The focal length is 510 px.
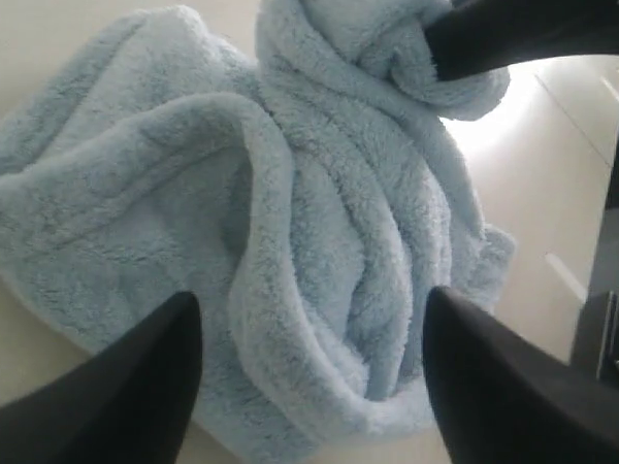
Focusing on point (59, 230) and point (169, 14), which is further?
point (169, 14)

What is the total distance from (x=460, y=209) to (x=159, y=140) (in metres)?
0.133

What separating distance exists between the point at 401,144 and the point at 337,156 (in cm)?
2.8

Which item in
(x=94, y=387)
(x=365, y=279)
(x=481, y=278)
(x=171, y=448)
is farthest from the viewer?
(x=481, y=278)

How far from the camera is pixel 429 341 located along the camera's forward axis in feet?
0.382

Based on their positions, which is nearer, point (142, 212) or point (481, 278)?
point (142, 212)

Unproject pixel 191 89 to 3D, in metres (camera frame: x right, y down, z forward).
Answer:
(-0.046, -0.056, 0.197)

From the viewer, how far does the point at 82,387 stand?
0.074m

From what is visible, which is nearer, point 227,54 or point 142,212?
point 142,212

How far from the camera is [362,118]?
0.195m

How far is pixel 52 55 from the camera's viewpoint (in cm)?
22.3

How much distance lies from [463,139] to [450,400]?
369 millimetres

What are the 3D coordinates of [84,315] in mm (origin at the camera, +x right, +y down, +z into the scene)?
(-73, 27, 167)

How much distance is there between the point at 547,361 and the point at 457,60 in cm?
12.7

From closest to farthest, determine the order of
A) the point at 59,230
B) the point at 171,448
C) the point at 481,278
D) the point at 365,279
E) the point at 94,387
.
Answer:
the point at 94,387
the point at 171,448
the point at 59,230
the point at 365,279
the point at 481,278

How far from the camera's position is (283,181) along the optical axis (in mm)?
173

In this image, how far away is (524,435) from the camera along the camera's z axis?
0.238ft

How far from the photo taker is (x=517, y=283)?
1.248ft

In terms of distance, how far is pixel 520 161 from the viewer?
48.3 cm

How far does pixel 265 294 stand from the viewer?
162 millimetres

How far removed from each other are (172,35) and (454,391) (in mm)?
170

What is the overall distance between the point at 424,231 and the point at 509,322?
0.606 feet

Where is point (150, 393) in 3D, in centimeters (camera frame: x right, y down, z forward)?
(-2.6, 2.6, 8.5)
